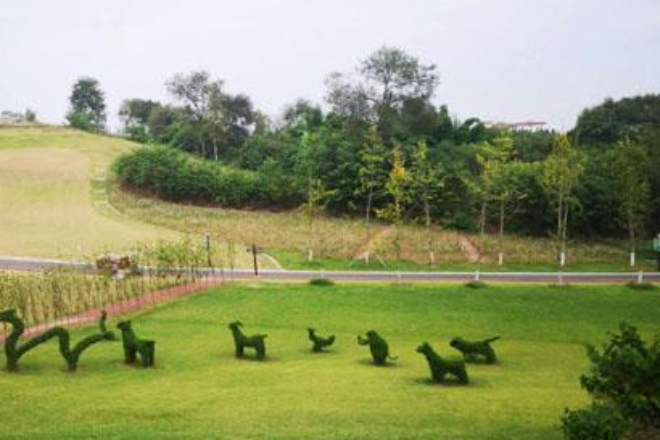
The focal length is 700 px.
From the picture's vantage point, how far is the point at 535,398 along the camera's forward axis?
20571 mm

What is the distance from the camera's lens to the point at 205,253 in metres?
48.3

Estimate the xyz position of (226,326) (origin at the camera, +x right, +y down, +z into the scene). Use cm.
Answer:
(-491, 502, 3272)

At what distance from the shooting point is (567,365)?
1043 inches

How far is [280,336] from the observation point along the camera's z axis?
31.4m

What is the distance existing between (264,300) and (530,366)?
15979mm

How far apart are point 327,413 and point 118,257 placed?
102ft

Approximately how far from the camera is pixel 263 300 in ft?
124

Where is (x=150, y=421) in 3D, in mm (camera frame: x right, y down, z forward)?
(-4533, 5086, 17292)

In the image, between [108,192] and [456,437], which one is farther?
[108,192]

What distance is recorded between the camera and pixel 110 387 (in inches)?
832

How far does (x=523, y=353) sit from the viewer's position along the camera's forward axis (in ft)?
93.8

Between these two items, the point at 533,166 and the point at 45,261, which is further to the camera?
the point at 533,166

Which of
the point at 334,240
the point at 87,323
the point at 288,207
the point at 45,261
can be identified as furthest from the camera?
the point at 288,207

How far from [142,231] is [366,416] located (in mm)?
47171

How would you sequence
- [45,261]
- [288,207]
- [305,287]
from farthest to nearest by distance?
[288,207], [45,261], [305,287]

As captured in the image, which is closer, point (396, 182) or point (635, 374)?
point (635, 374)

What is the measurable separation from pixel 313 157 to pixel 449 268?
24169mm

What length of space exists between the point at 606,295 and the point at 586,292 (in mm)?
1045

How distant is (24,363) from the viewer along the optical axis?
24.2m

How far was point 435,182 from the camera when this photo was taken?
6275cm

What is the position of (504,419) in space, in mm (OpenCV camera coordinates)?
(4454, 5117, 18177)

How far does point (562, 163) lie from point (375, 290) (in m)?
19.1
